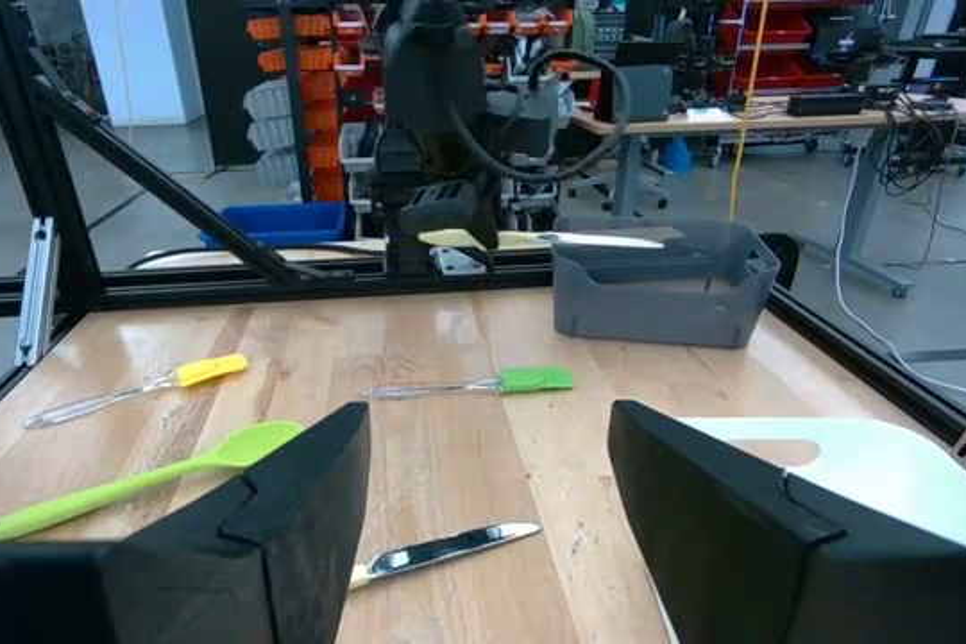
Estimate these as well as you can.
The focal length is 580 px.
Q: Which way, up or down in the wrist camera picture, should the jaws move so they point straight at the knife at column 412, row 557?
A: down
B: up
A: A: down
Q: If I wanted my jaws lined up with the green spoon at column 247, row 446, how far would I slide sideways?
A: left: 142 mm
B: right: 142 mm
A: A: left: 142 mm
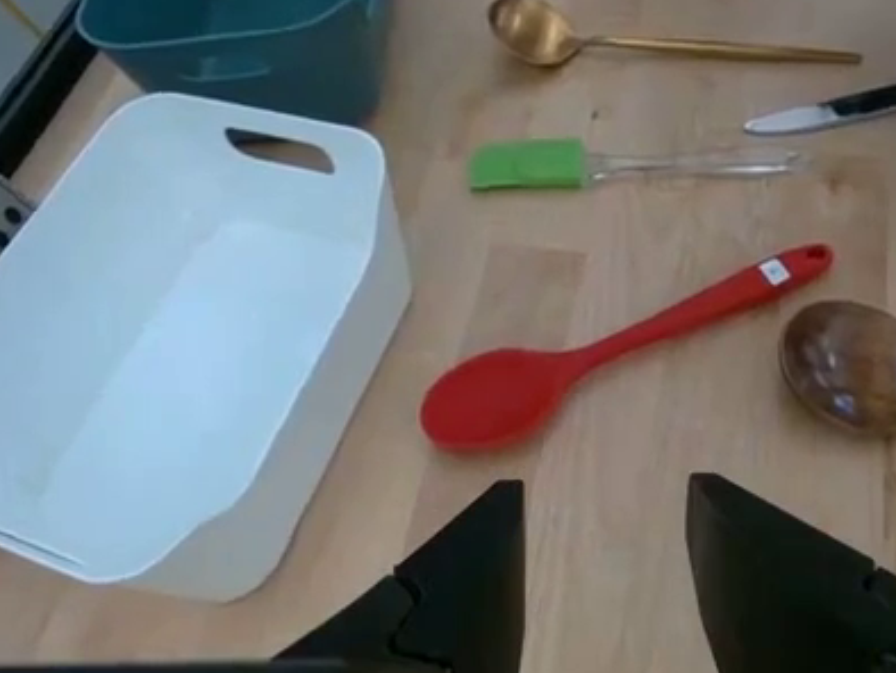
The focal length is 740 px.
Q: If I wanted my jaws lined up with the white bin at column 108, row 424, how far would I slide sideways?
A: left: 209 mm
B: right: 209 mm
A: A: left: 209 mm
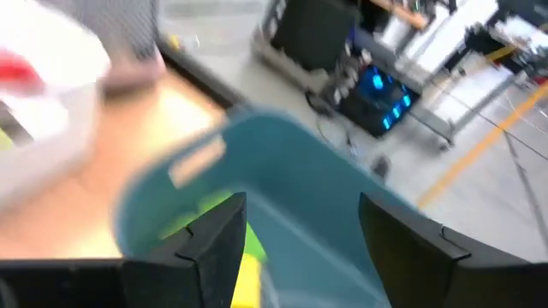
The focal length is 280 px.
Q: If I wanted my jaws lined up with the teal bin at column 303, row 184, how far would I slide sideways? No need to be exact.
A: right: 10 mm
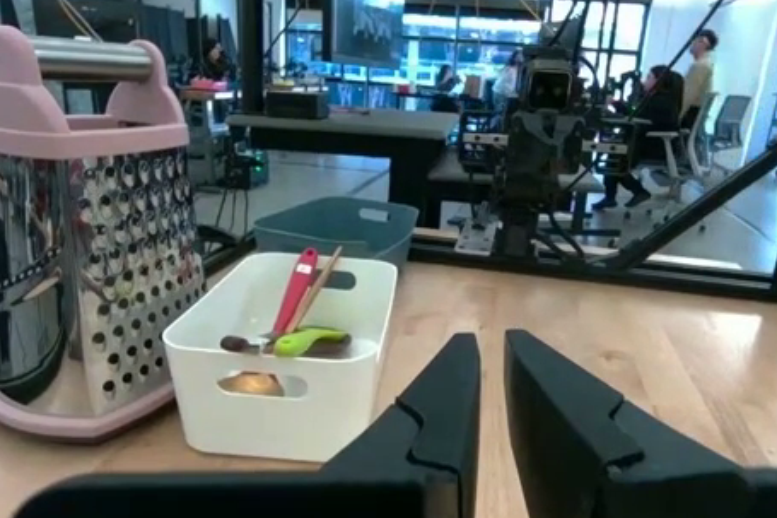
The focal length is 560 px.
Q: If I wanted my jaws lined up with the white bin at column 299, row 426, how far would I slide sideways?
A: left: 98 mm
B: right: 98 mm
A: A: left: 98 mm
